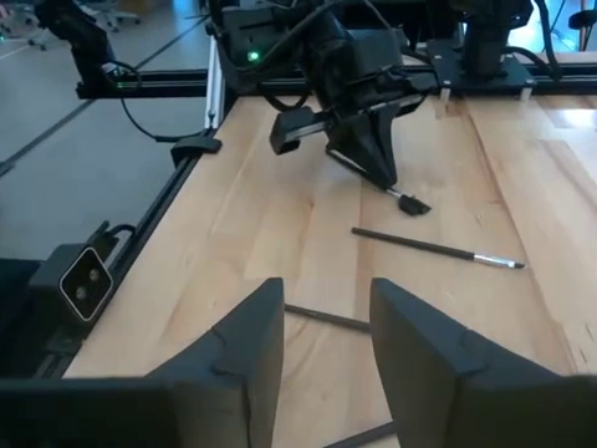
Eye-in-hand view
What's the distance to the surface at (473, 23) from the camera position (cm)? Approximately 52.8 centimeters.
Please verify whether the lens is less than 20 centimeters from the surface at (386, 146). No.
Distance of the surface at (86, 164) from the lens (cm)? Approximately 216.3 centimeters.
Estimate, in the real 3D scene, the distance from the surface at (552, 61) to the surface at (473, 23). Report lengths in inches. Approximately 4.4 inches.
